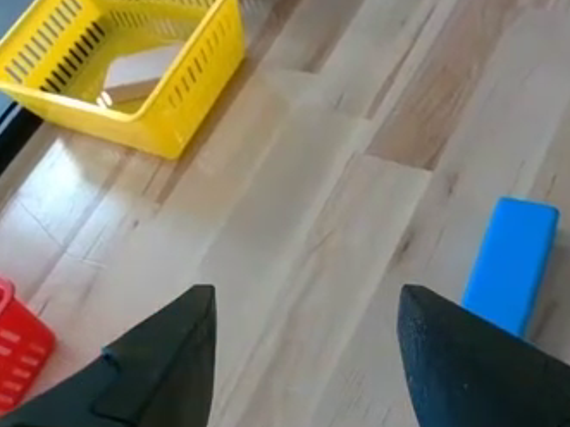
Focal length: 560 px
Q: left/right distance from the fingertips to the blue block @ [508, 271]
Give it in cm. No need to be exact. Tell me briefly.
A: Best guess: 9 cm to the right.
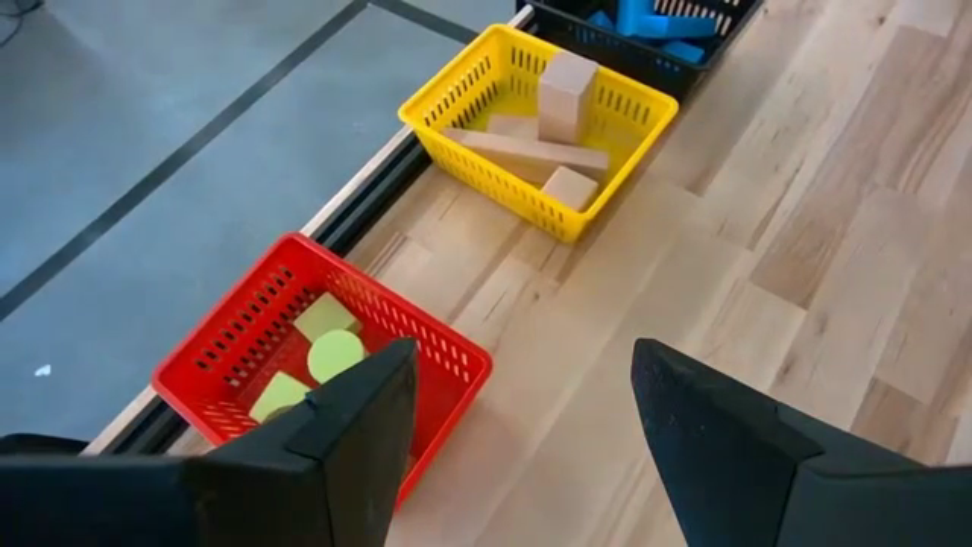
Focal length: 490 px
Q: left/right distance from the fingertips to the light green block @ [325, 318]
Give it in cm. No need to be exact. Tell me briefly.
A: Best guess: 12 cm to the left.
